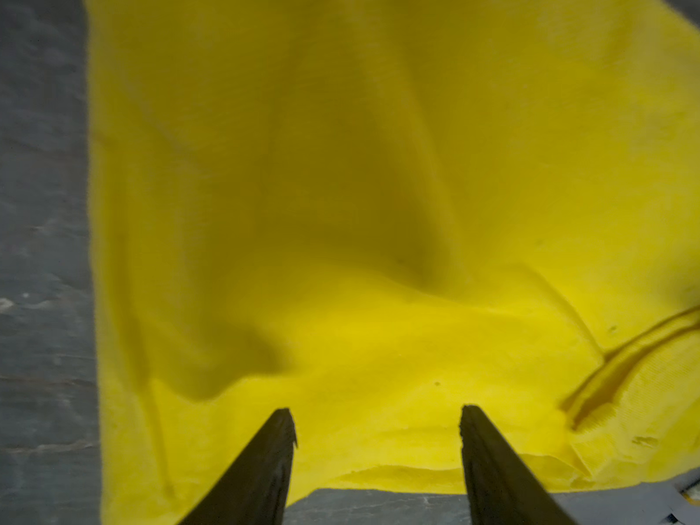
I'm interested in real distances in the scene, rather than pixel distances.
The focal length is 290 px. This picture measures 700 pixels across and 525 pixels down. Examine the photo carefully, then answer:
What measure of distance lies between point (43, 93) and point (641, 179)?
7.50 inches

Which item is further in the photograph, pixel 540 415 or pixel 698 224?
pixel 540 415

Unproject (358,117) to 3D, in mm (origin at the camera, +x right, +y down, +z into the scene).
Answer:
(3, -39, 84)

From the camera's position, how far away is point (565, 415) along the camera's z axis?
0.159m

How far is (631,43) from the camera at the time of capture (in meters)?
0.084

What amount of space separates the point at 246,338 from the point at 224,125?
0.065 m

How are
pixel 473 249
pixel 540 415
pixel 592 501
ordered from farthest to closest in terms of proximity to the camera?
1. pixel 592 501
2. pixel 540 415
3. pixel 473 249

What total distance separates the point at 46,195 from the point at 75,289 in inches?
1.16

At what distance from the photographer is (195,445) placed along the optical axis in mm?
127

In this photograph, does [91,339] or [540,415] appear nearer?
[91,339]

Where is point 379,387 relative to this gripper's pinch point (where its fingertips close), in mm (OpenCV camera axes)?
(7, 0, 30)

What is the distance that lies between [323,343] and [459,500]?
218 millimetres

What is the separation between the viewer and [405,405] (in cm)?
13.2

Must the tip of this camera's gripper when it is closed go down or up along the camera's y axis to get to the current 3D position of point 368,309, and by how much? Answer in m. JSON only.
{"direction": "up", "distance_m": 0.033}

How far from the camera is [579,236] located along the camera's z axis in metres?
0.110

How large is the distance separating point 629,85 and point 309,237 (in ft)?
0.380

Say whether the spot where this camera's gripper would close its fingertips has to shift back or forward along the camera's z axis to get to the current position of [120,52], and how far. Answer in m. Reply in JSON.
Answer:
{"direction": "back", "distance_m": 0.019}

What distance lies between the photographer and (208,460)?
0.433 feet

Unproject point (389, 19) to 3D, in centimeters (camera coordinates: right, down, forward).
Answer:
(1.1, -5.9, 7.5)

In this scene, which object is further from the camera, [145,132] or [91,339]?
[91,339]

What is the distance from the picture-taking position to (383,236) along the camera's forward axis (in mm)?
99

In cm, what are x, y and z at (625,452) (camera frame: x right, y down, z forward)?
(16.7, 10.7, 16.7)

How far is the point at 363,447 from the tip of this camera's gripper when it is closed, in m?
0.060

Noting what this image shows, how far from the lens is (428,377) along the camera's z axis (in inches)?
4.93

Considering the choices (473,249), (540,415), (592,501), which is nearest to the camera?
(473,249)

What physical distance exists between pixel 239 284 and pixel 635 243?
0.525 feet

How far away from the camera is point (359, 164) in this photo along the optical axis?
9.0cm
